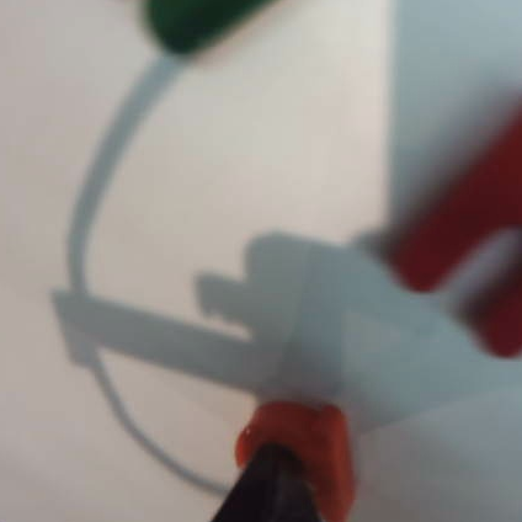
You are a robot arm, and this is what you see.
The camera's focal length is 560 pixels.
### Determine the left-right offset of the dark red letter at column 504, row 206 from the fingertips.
For the dark red letter at column 504, row 206: 3.0 cm to the right.

